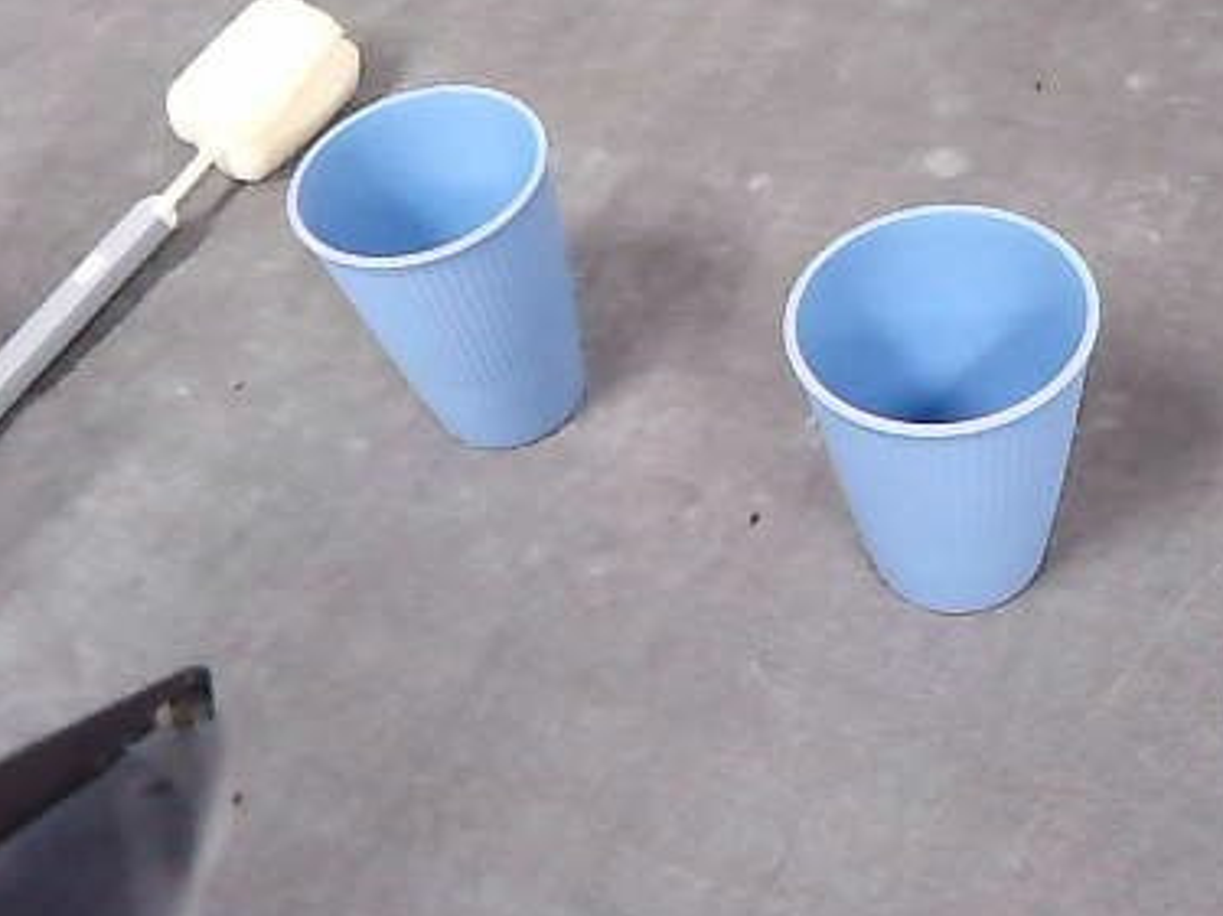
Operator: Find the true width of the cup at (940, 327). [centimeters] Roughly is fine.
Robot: 7 centimeters
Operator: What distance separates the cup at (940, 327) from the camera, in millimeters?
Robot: 439 millimeters
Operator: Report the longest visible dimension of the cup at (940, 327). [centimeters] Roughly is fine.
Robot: 12 centimeters
